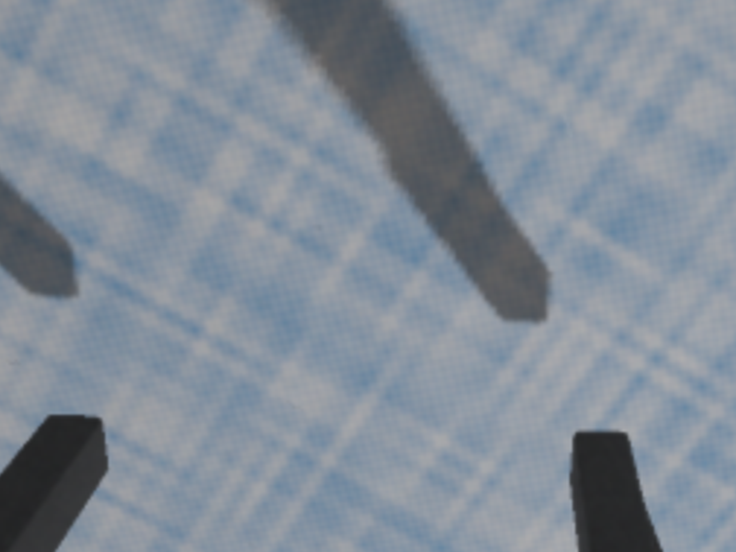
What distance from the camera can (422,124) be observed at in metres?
0.15

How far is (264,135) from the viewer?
15.9cm

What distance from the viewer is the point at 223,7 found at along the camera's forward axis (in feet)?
0.50

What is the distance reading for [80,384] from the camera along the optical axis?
0.18m

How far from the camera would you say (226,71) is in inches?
6.12
